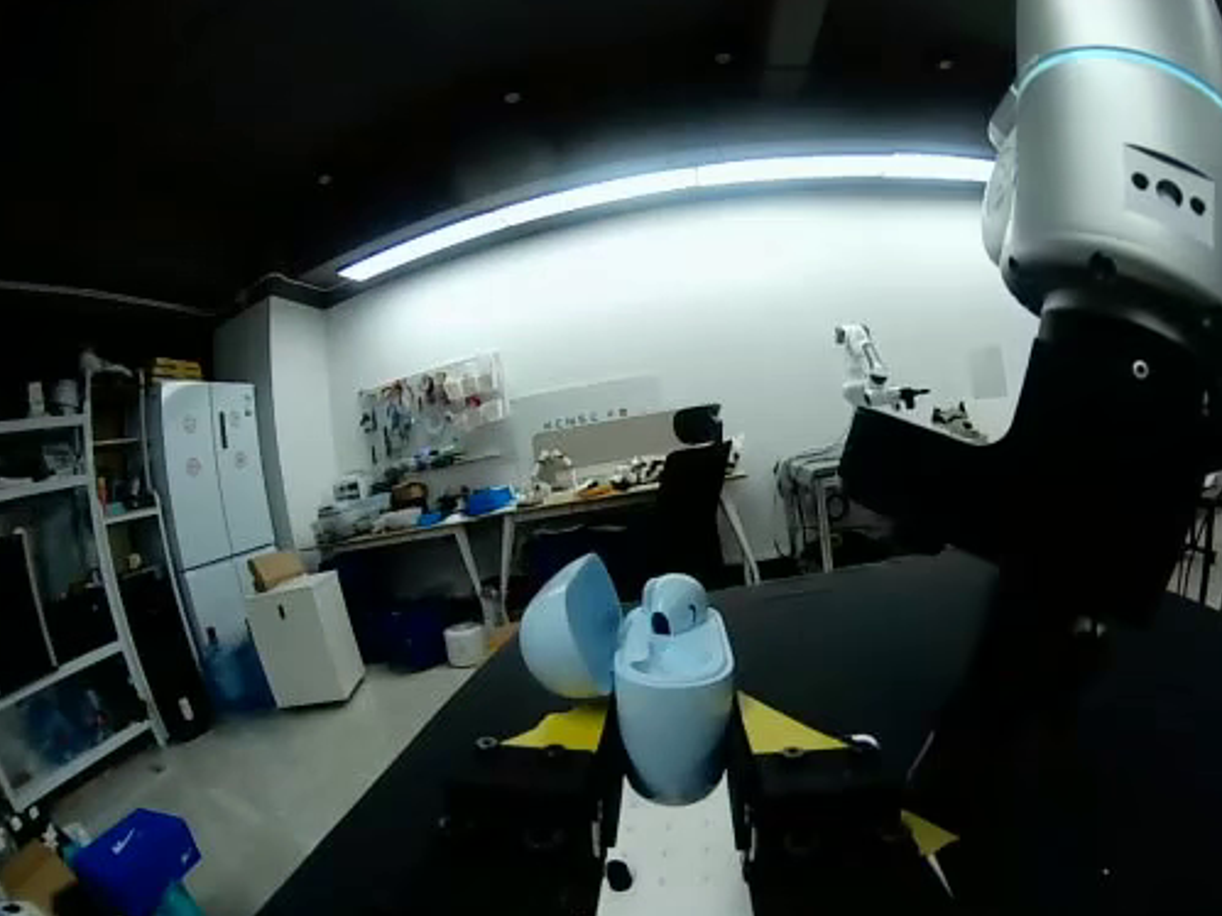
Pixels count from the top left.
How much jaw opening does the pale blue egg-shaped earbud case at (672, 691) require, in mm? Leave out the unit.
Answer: 24
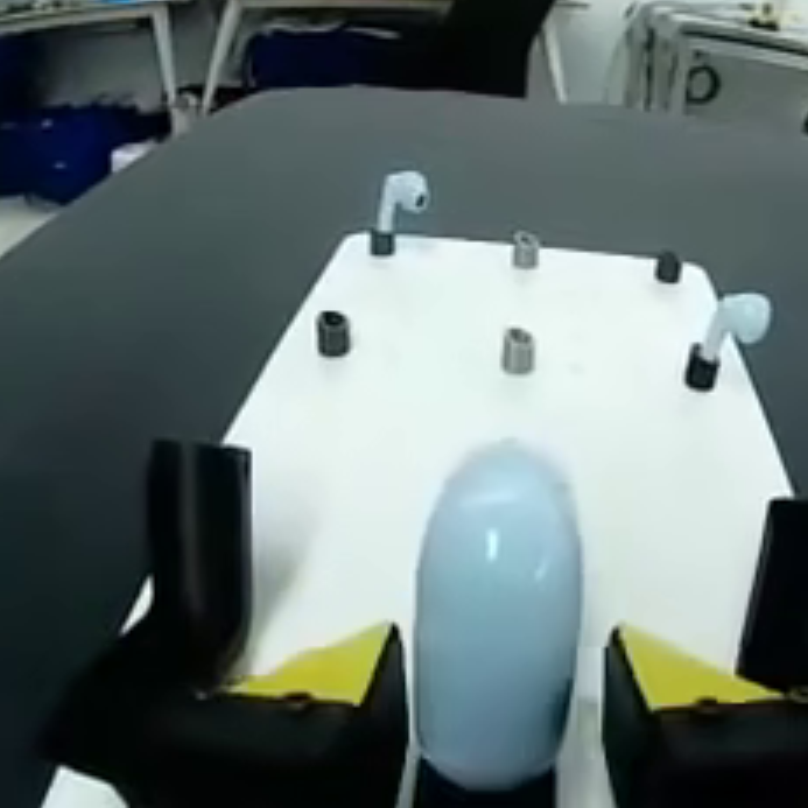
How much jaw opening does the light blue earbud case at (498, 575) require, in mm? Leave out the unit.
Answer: 22
